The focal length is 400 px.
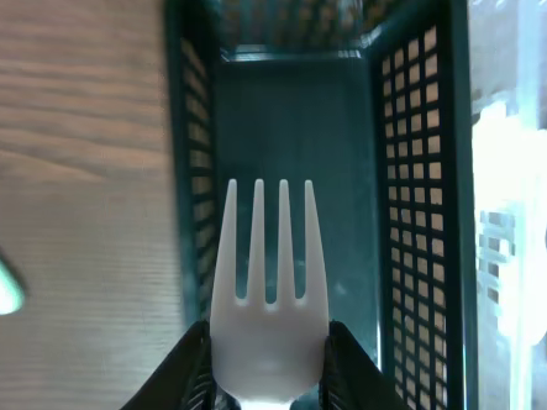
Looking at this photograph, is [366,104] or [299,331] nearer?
[299,331]

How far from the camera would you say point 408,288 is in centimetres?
22.5

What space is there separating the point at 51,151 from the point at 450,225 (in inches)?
8.86

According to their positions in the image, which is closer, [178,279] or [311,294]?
[311,294]

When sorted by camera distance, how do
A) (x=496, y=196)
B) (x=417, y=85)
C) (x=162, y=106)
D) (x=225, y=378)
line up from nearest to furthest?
(x=225, y=378) → (x=417, y=85) → (x=162, y=106) → (x=496, y=196)

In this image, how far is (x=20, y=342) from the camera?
9.61 inches

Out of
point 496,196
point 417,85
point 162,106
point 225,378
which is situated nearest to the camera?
point 225,378

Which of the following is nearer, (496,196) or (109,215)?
(109,215)

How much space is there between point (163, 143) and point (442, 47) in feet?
0.53

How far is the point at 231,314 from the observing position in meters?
0.09

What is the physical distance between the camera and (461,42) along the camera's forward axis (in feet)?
0.55

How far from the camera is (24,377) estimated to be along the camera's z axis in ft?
0.81

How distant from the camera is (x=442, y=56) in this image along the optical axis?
0.18m

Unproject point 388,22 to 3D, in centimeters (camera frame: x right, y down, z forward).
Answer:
(5.8, -9.3, 20.4)

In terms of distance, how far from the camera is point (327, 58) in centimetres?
24.6

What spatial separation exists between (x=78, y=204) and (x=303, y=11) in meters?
0.17

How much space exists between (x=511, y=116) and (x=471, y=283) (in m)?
0.14

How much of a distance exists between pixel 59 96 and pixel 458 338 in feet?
0.83

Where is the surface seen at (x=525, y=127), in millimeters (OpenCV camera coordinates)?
(164, -50, 264)

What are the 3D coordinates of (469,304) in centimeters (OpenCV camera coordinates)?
(8.6, 4.4, 17.7)

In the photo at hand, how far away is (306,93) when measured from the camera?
248 millimetres

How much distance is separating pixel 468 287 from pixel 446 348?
35 mm

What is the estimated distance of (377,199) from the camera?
0.25 m
